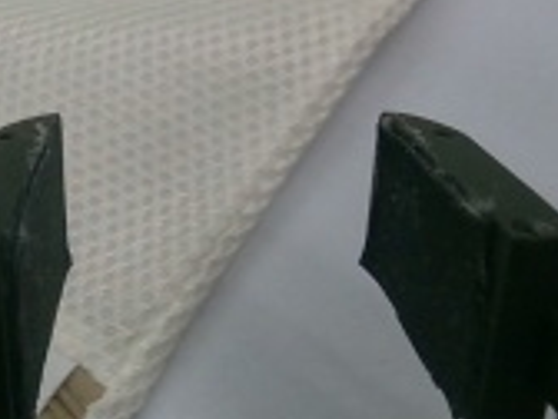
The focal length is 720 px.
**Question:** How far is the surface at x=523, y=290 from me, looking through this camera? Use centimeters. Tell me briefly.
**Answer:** About 7.7cm.

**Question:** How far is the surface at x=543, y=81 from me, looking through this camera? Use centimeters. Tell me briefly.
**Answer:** About 17.9cm.

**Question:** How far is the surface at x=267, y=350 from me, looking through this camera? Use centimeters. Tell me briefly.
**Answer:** About 15.0cm.

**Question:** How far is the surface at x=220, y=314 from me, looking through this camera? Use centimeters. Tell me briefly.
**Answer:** About 15.3cm.

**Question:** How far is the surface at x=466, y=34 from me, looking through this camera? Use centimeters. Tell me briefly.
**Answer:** About 18.8cm.

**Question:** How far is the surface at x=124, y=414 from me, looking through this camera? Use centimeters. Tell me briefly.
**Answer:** About 14.2cm.

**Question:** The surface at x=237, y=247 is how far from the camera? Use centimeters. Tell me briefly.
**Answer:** Close to 15.9cm.

